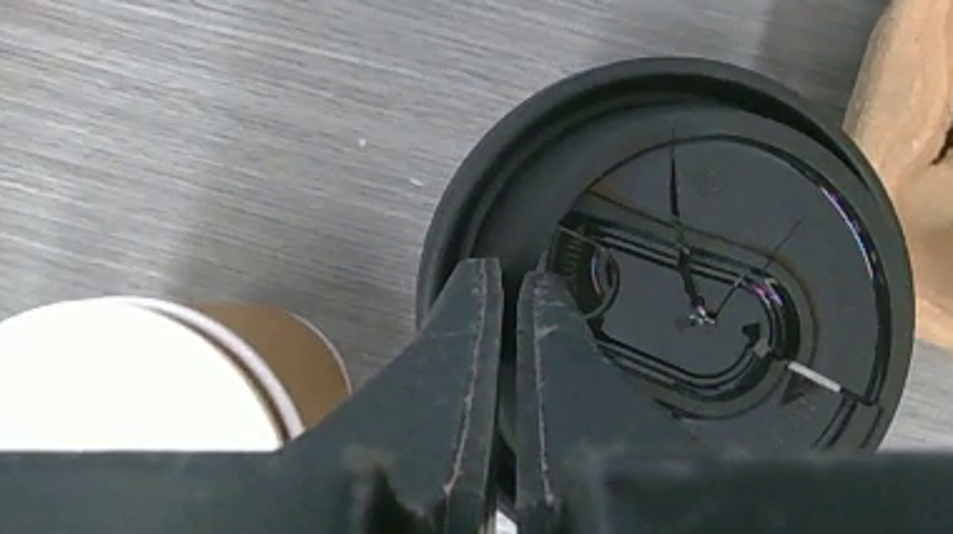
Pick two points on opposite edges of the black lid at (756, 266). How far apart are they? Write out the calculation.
True size ~ 7.6 cm
Endpoints: (477, 148), (910, 332)
Apparent size = sqrt((910 - 477)**2 + (332 - 148)**2) = 470 px
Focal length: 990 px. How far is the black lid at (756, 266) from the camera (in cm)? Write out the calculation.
Depth = focal length * true size / apparent size = 990 * 7.6 / 470 = 16.0 cm
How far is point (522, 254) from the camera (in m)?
0.15
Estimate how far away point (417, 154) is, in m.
0.31
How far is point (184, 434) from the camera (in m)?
0.21
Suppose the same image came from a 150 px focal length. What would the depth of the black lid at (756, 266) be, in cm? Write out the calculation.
Depth = focal length * true size / apparent size = 150 * 7.6 / 470 = 2.4 cm
